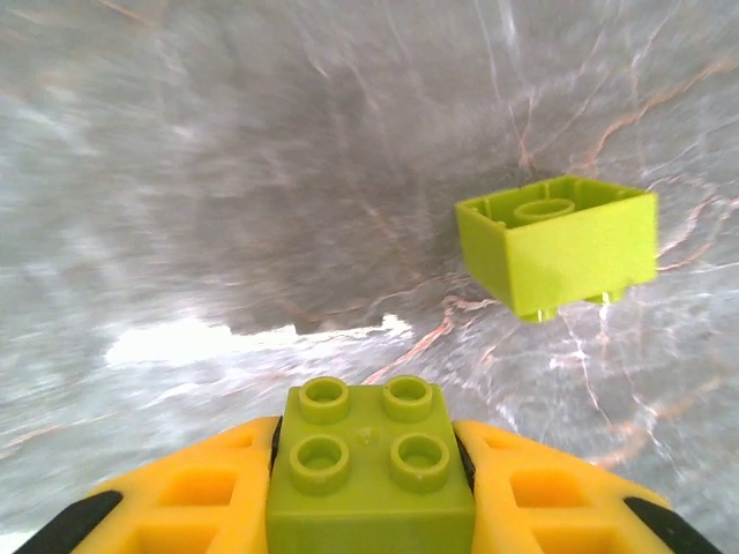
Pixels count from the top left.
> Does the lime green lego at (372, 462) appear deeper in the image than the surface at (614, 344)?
No
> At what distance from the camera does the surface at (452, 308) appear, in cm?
12.6 cm, roughly.
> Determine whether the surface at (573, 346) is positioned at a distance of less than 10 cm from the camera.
No
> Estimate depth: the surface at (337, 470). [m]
Estimated at 0.067 m.
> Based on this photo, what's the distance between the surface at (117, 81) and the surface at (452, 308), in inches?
Approximately 3.8 in.
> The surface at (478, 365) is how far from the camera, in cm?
That's 13.3 cm.
